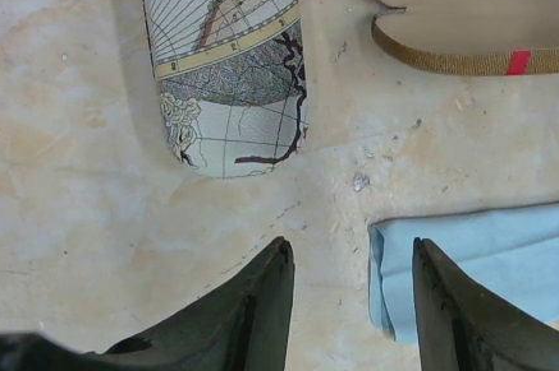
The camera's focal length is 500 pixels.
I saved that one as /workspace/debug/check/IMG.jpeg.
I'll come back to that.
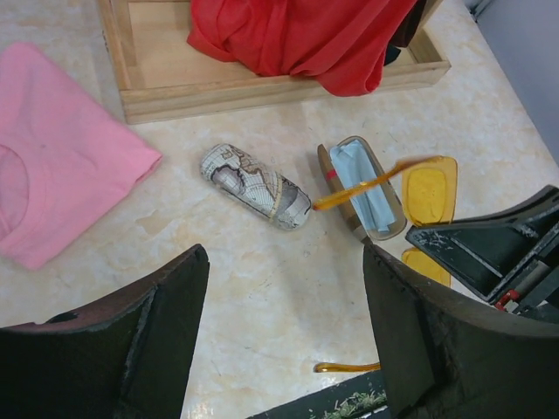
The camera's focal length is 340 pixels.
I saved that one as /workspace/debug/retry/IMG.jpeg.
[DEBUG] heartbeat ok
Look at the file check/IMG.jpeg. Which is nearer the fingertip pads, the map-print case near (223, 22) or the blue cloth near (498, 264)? Pretty sure it's the map-print case.
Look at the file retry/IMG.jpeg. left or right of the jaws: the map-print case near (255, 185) It's left for the map-print case near (255, 185).
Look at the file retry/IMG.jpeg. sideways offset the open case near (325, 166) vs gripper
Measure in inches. Just about 2 inches to the right.
